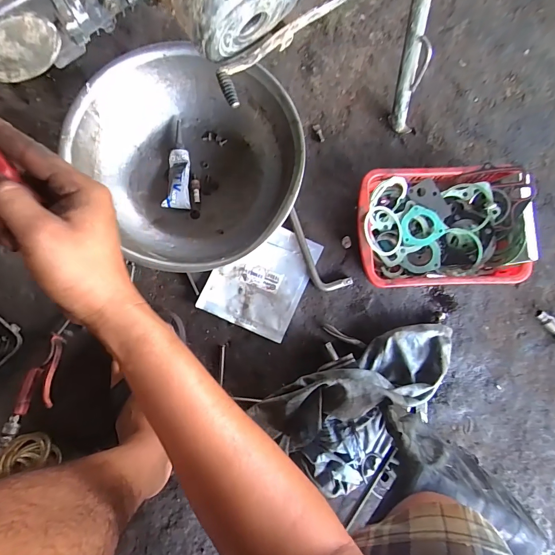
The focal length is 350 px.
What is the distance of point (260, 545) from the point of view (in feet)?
0.86

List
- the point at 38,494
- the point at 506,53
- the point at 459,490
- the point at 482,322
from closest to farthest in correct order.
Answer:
the point at 38,494 → the point at 459,490 → the point at 482,322 → the point at 506,53

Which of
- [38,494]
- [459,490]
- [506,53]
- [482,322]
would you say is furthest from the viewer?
[506,53]

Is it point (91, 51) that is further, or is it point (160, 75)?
point (91, 51)

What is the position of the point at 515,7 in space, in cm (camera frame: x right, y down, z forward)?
(47.0, -53.0, 70.5)

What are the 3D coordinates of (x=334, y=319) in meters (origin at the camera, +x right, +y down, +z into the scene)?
(0.100, 0.075, 0.615)

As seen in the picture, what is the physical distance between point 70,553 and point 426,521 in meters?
0.27

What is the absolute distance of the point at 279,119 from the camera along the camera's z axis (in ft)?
1.95

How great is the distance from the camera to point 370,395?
518 mm

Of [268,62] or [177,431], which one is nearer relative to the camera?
[177,431]

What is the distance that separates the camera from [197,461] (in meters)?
0.27

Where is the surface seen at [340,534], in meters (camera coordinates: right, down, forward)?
(0.052, 0.214, 0.285)

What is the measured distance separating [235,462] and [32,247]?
0.21 meters

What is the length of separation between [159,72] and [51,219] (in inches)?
19.09

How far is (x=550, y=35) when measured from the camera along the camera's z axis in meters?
0.69

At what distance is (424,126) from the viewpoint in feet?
2.16

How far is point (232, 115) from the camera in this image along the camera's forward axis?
2.117ft

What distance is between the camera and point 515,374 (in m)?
0.59

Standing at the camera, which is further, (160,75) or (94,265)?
(160,75)

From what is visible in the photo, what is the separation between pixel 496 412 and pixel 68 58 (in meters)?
0.80

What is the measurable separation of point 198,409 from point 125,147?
1.742ft

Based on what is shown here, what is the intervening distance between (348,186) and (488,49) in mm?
382

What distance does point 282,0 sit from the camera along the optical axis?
0.38 metres
